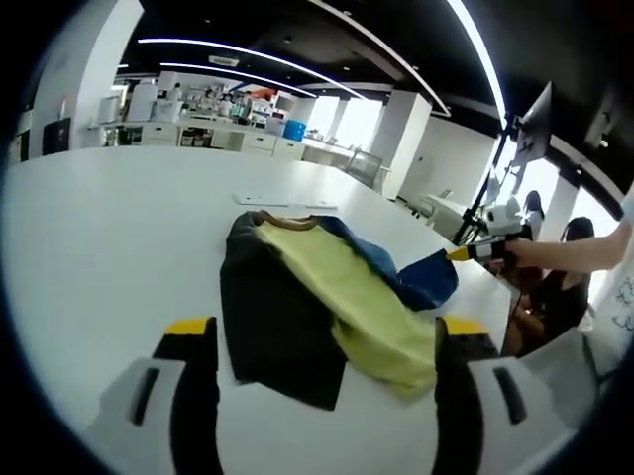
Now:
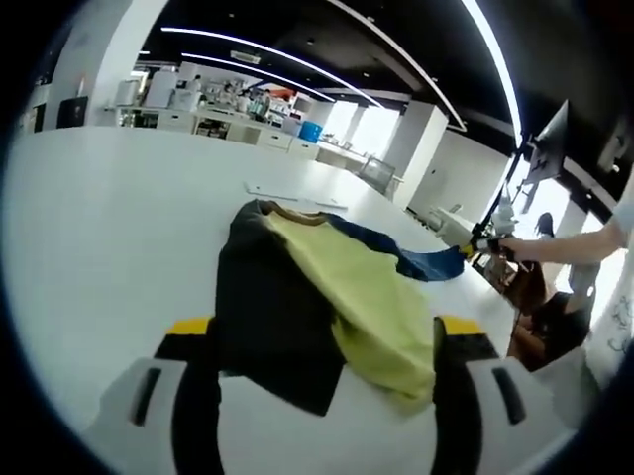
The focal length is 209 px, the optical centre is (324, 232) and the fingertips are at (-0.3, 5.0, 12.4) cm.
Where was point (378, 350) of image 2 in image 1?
[376, 348]
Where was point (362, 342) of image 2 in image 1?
[361, 342]
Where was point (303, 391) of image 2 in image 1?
[309, 389]
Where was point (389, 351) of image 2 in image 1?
[388, 349]
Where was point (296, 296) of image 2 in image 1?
[296, 304]
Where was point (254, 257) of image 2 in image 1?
[252, 270]
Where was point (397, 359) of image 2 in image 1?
[396, 355]
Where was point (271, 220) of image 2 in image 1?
[264, 230]
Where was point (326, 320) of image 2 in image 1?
[325, 324]
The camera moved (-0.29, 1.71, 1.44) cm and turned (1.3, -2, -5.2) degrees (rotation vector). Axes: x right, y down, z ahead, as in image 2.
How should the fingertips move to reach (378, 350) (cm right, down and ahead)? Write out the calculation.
Match in image 1: (376, 348)
Lens distortion: noticeable, but triangulation still works here
Without the rotation = (376, 348) rotated by (-1.3, 2, 5.2) degrees = (373, 360)
Parallax in y = 360 - 350 = 10 px
Pixels from centre = 360 - 232 = 128 px
Depth = (focal length · move down - pixels from centre · move ahead) / parallax = (209 · 1.71 - 128 · 1.44) / 10 = (357.39 - 184.32) / 10 = 173.07 / 10 = 17.3 cm
Right of the camera ≈ 5.2 cm
Down from the camera ≈ 11.4 cm
From the fingertips = (right, down, depth) - fingertips = (5.2, 11.4, 17.3) - (-0.3, 5.0, 12.4) = (5.5, 6.4, 4.9) cm
If I closed now, would that point be between the fingertips? no
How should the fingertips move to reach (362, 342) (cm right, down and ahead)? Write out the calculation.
Match in image 1: (361, 342)
Lens distortion: noticeable, but triangulation still works here
Without the rotation = (361, 342) rotated by (-1.3, 2, 5.2) degrees = (359, 352)
Parallax in y = 352 - 342 = 10 px
Pixels from centre = 352 - 232 = 120 px
Depth = (focal length · move down - pixels from centre · move ahead) / parallax = (209 · 1.71 - 120 · 1.44) / 10 = (357.39 - 172.8) / 10 = 184.59 / 10 = 18.5 cm
Right of the camera ≈ 3.7 cm
Down from the camera ≈ 11.1 cm
From the fingertips = (right, down, depth) - fingertips = (3.7, 11.1, 18.5) - (-0.3, 5.0, 12.4) = (4.0, 6.1, 6.1) cm
If I closed now, would that point be between the fingertips? no
